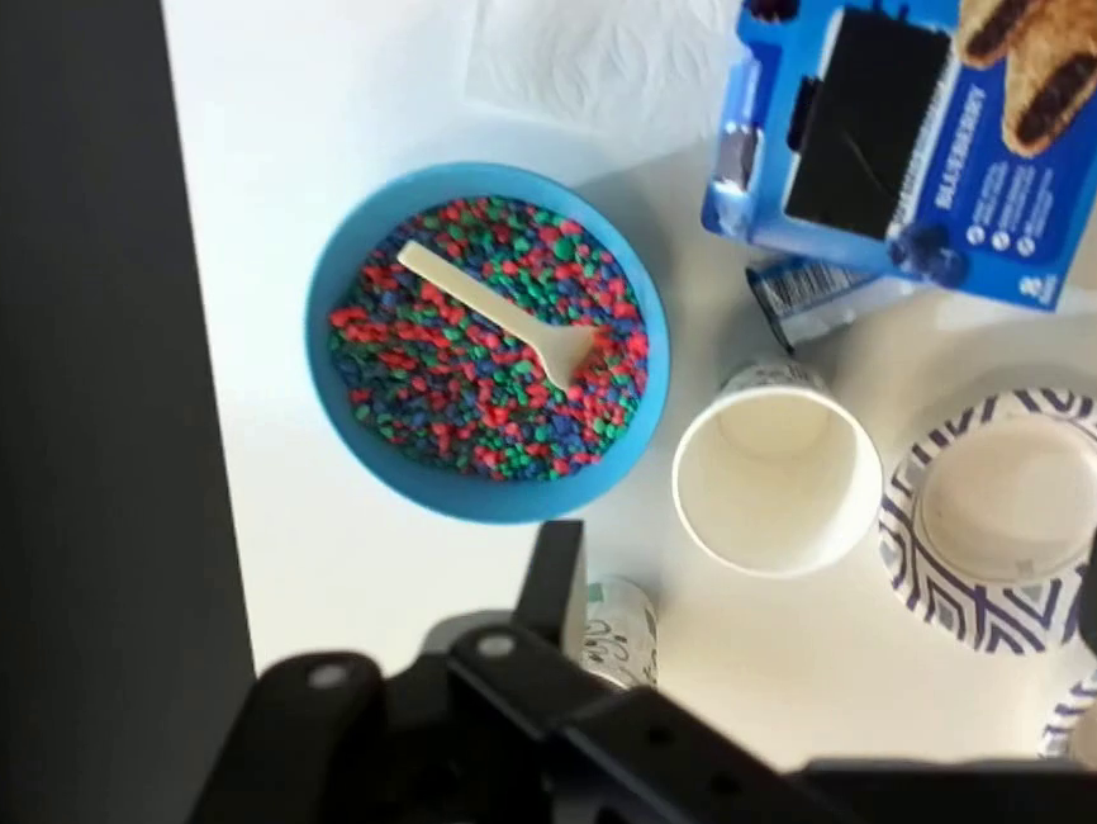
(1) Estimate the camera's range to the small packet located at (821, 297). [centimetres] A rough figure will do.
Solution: It's roughly 47 cm from the lens.
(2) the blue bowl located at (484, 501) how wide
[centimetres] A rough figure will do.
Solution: The blue bowl located at (484, 501): about 17 cm.
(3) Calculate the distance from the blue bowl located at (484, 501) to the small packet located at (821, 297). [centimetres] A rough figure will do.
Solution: I get 20 cm.
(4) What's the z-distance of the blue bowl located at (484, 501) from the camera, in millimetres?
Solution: Somewhere near 473 mm.
